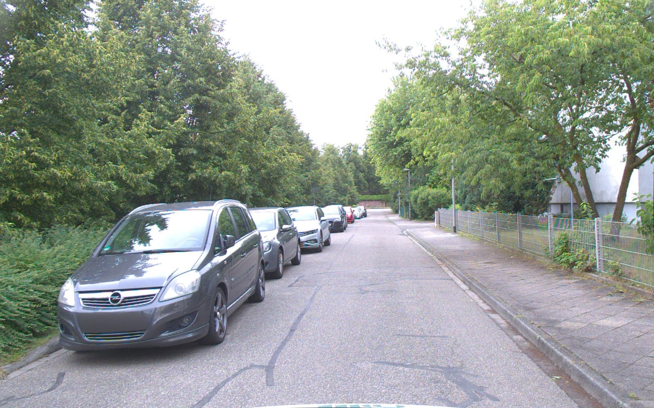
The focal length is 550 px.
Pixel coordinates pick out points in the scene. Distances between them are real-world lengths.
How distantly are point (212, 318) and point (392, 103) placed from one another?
49264mm

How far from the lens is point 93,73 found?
30.8ft

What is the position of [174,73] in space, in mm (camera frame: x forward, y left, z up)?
(17941, 5148, 3958)

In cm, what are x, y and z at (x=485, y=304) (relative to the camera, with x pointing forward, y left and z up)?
(837, -233, -151)

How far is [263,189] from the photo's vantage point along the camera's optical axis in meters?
21.2

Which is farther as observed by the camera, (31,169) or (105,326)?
(31,169)

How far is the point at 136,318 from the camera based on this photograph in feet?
17.5

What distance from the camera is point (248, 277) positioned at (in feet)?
24.5

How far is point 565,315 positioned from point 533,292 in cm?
173

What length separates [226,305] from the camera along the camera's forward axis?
6.48 meters

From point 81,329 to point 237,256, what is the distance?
214 centimetres

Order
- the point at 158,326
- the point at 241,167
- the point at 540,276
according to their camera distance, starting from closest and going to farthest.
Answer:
the point at 158,326, the point at 540,276, the point at 241,167

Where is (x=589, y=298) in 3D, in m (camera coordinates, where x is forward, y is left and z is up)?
(7.74, -3.62, -1.31)

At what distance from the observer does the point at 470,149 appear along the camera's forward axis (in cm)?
1248

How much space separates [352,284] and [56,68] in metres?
6.20

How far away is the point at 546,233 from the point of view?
39.8ft

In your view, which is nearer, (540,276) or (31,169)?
(31,169)

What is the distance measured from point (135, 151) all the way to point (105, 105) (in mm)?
1193

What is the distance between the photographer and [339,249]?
58.5ft

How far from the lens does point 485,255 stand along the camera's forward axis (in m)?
14.3

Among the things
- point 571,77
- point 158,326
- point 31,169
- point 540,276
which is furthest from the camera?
point 571,77

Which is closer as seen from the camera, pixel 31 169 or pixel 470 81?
pixel 31 169

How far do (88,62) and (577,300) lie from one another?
9.24m
